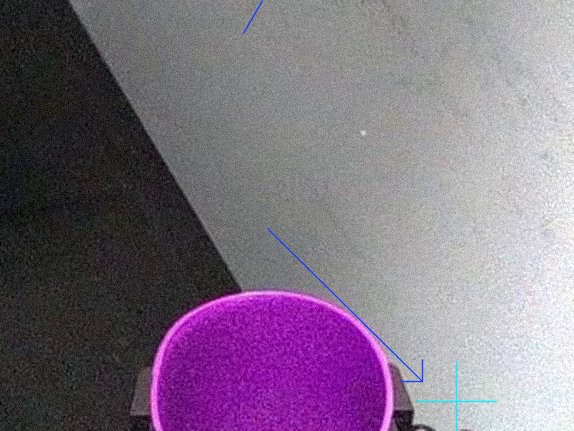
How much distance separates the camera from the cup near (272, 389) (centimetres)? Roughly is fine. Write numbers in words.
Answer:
Seventeen centimetres
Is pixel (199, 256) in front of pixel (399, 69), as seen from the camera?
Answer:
Yes
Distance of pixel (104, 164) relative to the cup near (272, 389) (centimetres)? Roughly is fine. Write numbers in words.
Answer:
Thirty-two centimetres
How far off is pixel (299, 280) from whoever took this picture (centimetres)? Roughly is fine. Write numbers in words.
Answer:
Eighty centimetres
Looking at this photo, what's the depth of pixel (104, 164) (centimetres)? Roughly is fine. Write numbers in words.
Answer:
Forty-five centimetres
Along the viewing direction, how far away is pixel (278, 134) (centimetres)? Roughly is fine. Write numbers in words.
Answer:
Seventy-nine centimetres
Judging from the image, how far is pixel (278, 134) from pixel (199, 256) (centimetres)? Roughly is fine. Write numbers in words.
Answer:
Thirty-four centimetres
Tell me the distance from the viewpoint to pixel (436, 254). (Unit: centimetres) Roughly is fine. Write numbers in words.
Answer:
Seventy-two centimetres
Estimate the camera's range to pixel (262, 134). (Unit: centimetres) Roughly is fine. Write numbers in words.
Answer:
Eighty centimetres
